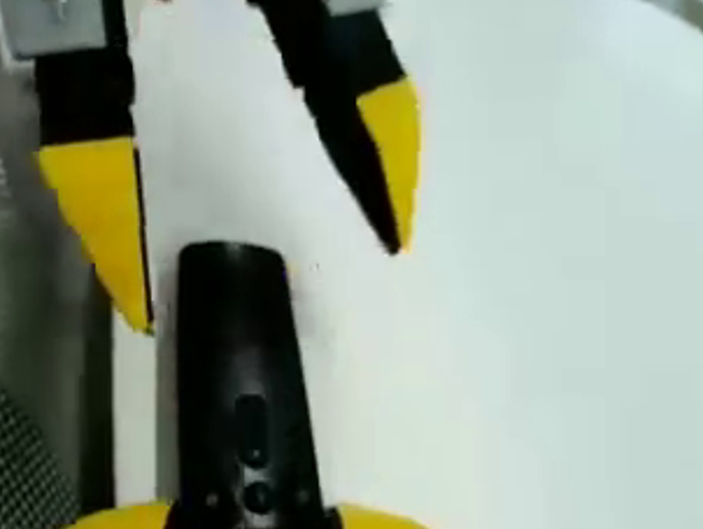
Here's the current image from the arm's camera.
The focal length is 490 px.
Query: From the camera, how far is the point at (601, 168)? Report lengths in millimeters.
Result: about 276mm
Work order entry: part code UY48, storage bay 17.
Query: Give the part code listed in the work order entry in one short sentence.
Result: The part code is UY48.
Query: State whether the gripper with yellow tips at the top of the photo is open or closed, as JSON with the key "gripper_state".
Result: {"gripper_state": "open"}
Query: Which is nearer in depth, the point at (292, 257) or the spot at (245, 460)?
Result: the spot at (245, 460)
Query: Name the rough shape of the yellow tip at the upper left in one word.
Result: Triangular
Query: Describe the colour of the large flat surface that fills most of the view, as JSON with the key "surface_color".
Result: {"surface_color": "white"}
